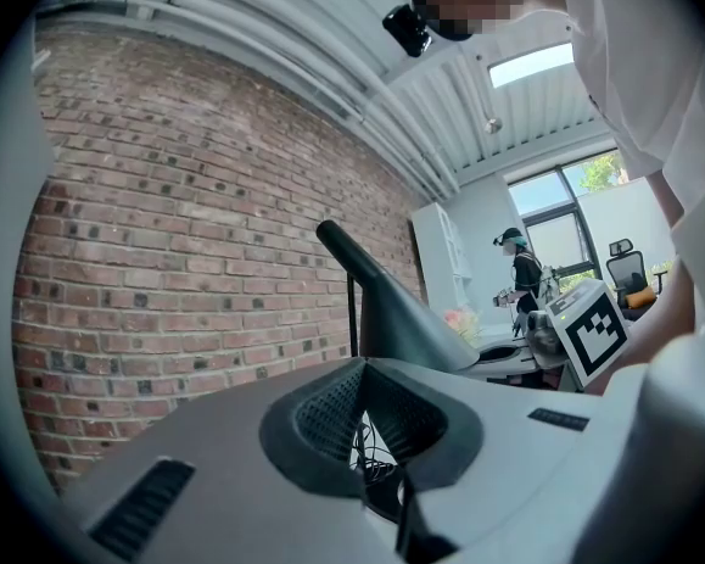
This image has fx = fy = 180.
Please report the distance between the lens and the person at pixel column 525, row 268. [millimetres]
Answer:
1062 millimetres.
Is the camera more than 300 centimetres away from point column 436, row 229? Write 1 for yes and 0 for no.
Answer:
0
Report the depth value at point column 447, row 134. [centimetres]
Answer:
163.9 centimetres.
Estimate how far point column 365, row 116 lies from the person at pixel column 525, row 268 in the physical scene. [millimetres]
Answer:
1779 millimetres.
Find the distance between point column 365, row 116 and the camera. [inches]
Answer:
47.0 inches.
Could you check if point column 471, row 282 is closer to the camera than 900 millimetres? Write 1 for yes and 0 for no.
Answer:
0
